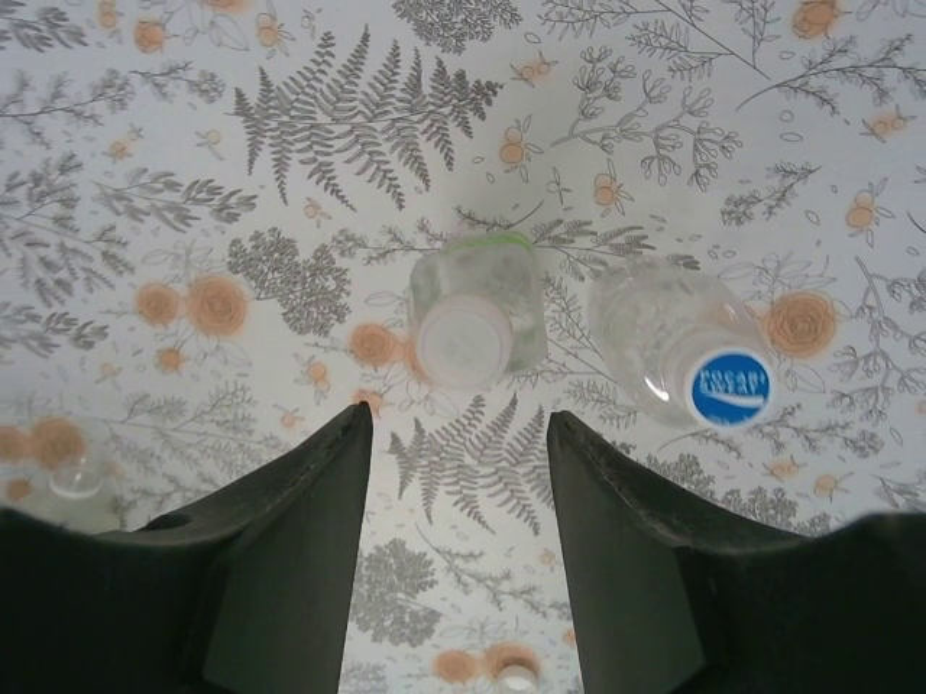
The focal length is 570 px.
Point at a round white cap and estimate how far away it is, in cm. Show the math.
Pixel: (463, 344)
Edges: (414, 341), (512, 341)
Apparent size = 512 - 414 = 98 px
Actual size: about 3.3 cm
Depth = focal length * actual size / apparent size = 570 * 3.3 / 98 = 19.2 cm
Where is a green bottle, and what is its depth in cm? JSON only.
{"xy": [469, 311], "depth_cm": 18.9}
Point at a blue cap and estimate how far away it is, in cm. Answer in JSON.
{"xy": [728, 388], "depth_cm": 18.2}
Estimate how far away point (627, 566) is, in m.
0.08
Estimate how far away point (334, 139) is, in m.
0.34
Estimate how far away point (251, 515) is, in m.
0.08
